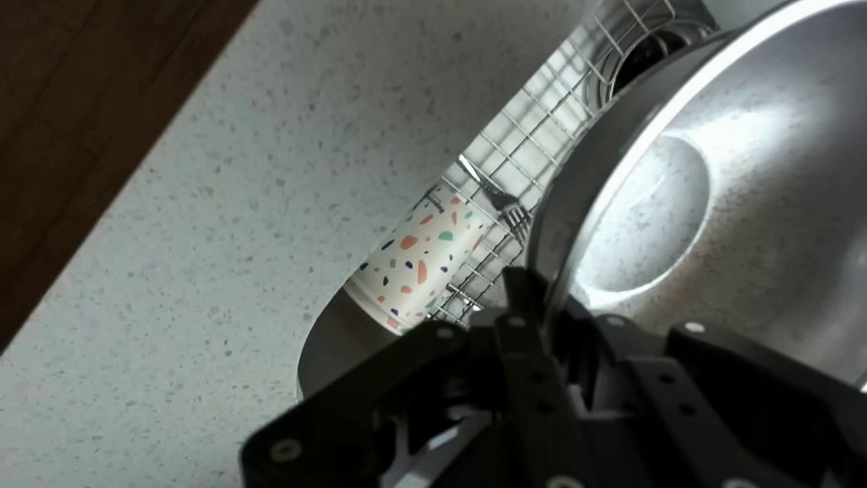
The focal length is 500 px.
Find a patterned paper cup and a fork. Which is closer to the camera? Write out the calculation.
Patterned paper cup: pixel (398, 282), depth ≈ 40.5 cm
Fork: pixel (506, 204), depth ≈ 48.4 cm
Comparison: 40.5 < 48.4
Closer: patterned paper cup
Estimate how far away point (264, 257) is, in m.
0.224
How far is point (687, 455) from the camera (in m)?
0.074
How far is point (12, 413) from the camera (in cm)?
23.5
